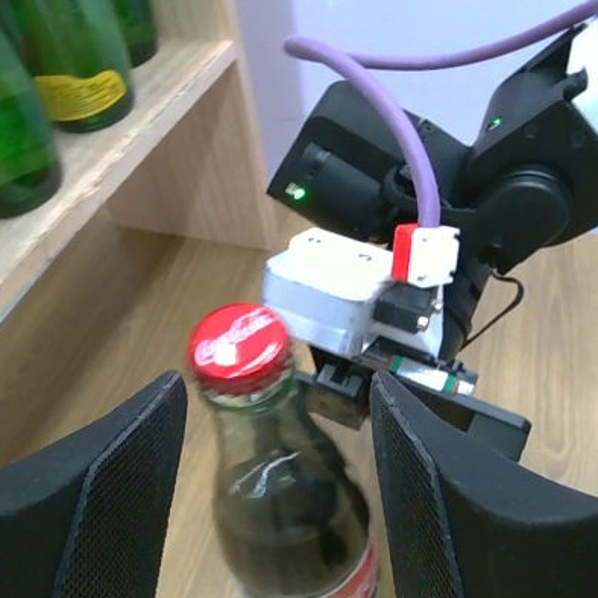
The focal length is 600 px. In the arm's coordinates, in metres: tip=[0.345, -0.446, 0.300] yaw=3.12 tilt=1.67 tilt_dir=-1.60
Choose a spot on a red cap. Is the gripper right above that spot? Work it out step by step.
Red cap: pixel (240, 342)
Going straight down, the gripper lands at: (300, 484)
Gap right in the image ≈ -0.007 m
Gap up in the image ≈ 0.008 m
Image right, in the arm's axes = (cos(yaw), sin(yaw)) = (cos(3.12), sin(3.12)) = (-1.000, 0.022)
Image up, in the arm's axes = (-sin(yaw), cos(yaw)) = (-0.022, -1.000)
Move = gap right × image right + gap up × image up = -0.007 × (-1.000, 0.022) + 0.008 × (-0.022, -1.000) = (0.007, -0.008) m
Target = tip + move = (0.345, -0.446) + (0.007, -0.008) = (0.352, -0.454) m
Distance to move = √(0.007² + (-0.008)²) = 0.011 m
Lined up (within 0.02 m)? 0.011 < 0.02, so yes
